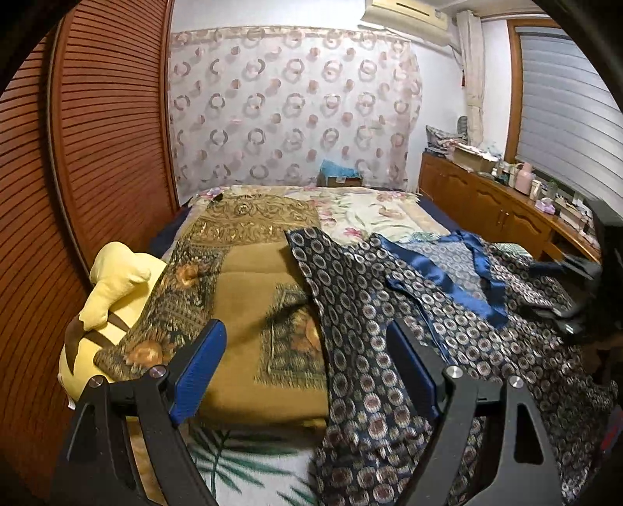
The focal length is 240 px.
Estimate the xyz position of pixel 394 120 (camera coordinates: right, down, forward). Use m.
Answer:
(0.796, -1.255, 1.776)

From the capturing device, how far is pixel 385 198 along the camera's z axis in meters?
1.347

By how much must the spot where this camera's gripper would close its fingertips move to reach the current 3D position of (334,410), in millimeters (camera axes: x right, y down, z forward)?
(20, 65, 8)

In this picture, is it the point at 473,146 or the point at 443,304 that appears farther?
the point at 473,146

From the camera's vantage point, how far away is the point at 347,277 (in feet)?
0.827

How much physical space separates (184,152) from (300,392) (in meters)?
2.165

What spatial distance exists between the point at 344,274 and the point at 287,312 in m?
0.086

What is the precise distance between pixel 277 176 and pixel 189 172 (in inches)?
31.14

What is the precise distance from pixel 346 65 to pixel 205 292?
2.143 metres

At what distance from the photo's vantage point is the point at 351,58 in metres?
1.452

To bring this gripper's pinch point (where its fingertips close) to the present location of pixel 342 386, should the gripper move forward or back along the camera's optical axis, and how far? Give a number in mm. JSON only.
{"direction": "forward", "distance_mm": 21}

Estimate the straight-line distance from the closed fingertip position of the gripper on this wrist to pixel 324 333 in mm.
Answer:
47

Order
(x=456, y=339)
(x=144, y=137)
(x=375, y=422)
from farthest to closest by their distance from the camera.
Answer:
(x=144, y=137), (x=456, y=339), (x=375, y=422)

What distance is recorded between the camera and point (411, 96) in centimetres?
165.4

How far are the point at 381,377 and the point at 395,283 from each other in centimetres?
13.3

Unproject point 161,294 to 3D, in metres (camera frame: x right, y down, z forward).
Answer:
(-0.137, 0.031, 0.198)

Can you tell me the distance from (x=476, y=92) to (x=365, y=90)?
1.095m

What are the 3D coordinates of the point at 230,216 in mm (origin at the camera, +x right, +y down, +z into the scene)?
(-93, -56, 285)

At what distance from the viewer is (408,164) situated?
6.736 feet

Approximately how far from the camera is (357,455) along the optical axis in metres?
0.122

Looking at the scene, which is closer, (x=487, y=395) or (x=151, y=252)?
(x=487, y=395)

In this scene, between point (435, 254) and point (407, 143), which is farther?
point (407, 143)

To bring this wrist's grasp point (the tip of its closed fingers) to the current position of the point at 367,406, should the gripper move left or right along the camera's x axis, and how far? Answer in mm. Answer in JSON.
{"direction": "right", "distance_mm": 49}

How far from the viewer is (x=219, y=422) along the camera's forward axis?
0.138 m

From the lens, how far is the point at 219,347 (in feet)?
0.334

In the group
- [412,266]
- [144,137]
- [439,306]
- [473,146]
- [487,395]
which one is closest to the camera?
[487,395]

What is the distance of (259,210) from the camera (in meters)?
0.292
